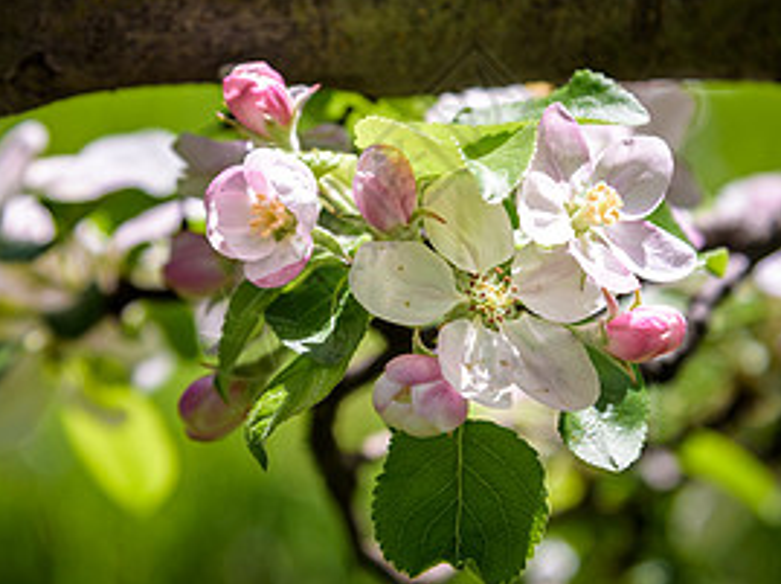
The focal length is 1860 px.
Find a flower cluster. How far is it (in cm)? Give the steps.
Position in the image: (463, 251)
Opposite edges: (213, 187), (677, 315)
Size in pixels = √((677 - 213)² + (315 - 187)²) = 481 px
Physical size ≈ 7.3 cm
Distance from the camera = focal length · physical size / size in pixels = 1860 · 7.3 / 481 = 28.2 cm
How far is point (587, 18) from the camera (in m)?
0.383
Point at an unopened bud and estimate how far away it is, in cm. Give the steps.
Position in the image: (419, 396)
Opposite edges: (384, 373), (463, 422)
Size in pixels = √((463 - 384)² + (422 - 373)²) = 93 px
Physical size ≈ 1.4 cm
Distance from the camera = focal length · physical size / size in pixels = 1860 · 1.4 / 93 = 28.0 cm
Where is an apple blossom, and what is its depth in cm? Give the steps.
Position in the image: (486, 300)
Opposite edges: (370, 242), (596, 390)
Size in pixels = √((596 - 370)² + (390 - 242)²) = 270 px
Physical size ≈ 4.1 cm
Distance from the camera = focal length · physical size / size in pixels = 1860 · 4.1 / 270 = 28.2 cm
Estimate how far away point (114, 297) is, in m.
0.403
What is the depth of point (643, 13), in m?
0.386
